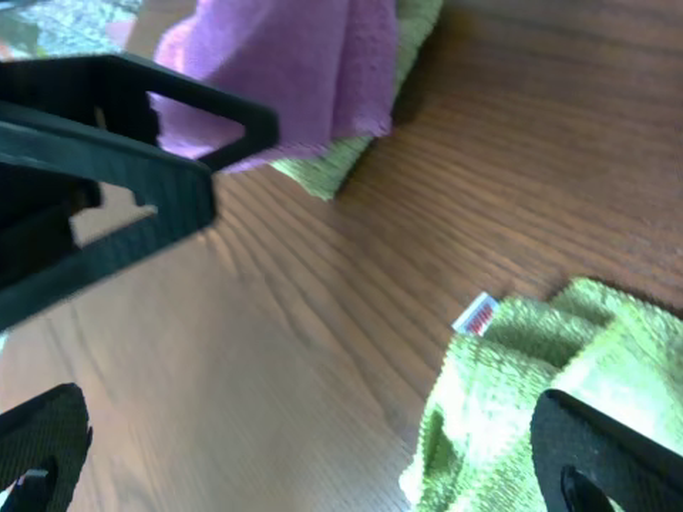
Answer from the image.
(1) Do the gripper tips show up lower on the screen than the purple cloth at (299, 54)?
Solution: yes
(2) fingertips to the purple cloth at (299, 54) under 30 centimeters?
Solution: yes
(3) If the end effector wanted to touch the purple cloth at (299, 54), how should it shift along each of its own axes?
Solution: left 0.4 centimeters, up 6.6 centimeters, forward 18.3 centimeters
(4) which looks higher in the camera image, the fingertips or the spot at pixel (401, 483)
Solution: the fingertips
